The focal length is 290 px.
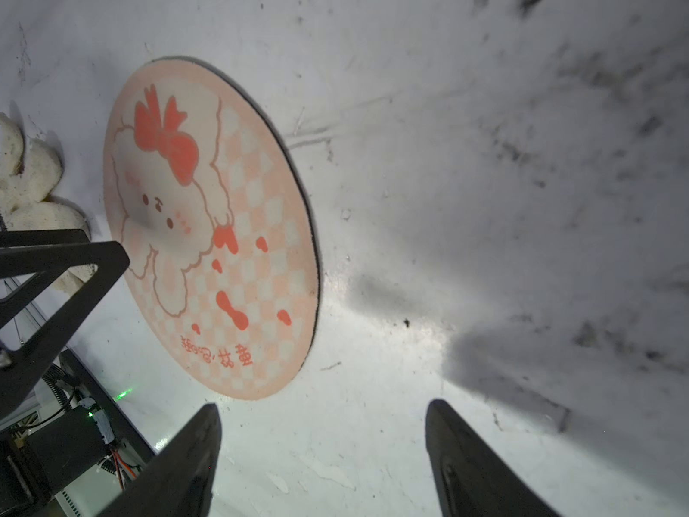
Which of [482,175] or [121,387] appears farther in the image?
[121,387]

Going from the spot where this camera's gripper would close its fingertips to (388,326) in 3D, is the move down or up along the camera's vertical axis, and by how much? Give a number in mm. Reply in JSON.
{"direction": "up", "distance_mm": 24}

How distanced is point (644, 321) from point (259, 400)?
167 mm

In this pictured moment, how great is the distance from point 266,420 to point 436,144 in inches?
6.44

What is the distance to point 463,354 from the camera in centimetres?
10.5

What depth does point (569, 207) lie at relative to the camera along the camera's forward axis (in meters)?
0.081

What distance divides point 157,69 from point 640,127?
0.605ft

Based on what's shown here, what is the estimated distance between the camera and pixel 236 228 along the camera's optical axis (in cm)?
14.0

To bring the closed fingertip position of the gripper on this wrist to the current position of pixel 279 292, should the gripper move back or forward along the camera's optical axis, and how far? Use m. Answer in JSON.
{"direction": "forward", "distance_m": 0.042}

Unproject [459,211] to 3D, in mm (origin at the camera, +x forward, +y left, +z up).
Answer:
(93, -35, 14)

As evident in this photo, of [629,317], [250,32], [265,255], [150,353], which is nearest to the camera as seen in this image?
[629,317]

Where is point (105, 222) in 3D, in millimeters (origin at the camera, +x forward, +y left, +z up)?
(204, 181, 25)

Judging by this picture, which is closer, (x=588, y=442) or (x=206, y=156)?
(x=588, y=442)

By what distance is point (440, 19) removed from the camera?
82 mm

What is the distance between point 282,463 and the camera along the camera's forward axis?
0.174m

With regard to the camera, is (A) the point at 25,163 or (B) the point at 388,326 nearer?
(B) the point at 388,326

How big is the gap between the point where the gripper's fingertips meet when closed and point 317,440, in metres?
0.071

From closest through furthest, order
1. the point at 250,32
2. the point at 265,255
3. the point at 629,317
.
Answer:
the point at 629,317
the point at 250,32
the point at 265,255

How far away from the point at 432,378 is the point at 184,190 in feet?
0.484

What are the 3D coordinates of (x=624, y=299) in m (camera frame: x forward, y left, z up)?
(0.081, -0.072, -0.010)

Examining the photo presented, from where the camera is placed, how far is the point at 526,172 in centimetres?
8.3

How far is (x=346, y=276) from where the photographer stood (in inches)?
4.66

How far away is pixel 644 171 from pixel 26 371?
216 millimetres

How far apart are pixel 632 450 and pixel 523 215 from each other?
0.069 m

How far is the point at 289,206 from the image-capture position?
122 millimetres

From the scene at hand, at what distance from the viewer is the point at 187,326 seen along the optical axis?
0.184m

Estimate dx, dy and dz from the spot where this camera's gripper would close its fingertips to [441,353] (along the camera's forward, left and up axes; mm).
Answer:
(13, -42, 17)
